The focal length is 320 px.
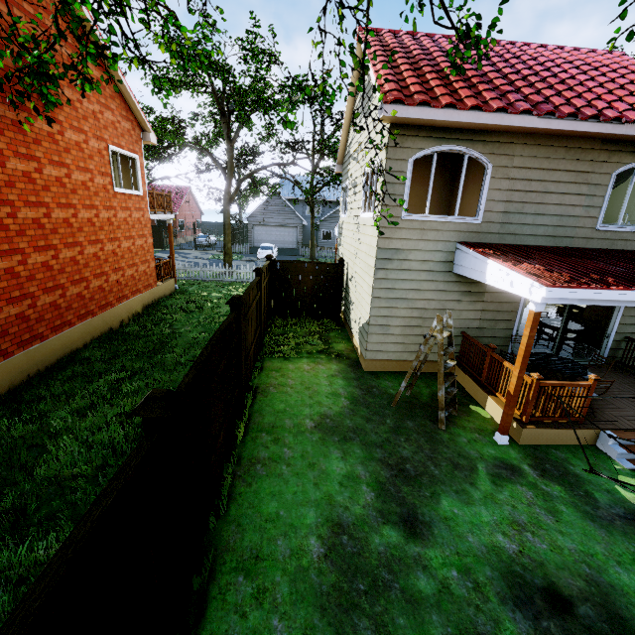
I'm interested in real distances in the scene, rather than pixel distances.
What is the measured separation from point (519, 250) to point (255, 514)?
7.61 m

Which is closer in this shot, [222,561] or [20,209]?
[222,561]

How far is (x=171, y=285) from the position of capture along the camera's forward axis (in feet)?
50.9

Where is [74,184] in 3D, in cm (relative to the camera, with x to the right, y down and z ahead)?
(-661, -364, 865)

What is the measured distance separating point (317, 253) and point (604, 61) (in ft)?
87.4

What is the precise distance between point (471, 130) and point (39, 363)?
11502 millimetres

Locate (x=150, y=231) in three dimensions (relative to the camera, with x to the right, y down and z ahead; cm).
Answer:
(-693, -356, 1316)

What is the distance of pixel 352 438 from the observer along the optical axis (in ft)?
20.0

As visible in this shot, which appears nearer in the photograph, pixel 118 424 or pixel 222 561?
pixel 222 561

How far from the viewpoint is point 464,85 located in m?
7.04

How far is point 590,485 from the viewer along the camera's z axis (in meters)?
5.27

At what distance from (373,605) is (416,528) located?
3.93 feet

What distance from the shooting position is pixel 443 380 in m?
6.31

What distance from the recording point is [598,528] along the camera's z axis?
452cm

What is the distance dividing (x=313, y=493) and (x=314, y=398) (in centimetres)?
267

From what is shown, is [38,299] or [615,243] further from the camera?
[615,243]

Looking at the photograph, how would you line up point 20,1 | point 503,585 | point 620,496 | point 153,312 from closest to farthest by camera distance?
point 503,585 → point 620,496 → point 20,1 → point 153,312

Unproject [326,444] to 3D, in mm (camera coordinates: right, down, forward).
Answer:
(175, 2362, 5883)

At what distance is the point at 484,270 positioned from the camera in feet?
22.1

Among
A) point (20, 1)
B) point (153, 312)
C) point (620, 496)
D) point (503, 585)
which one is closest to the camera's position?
point (503, 585)

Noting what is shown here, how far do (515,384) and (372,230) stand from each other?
190 inches

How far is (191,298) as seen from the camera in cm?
1501

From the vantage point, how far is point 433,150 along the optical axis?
725cm
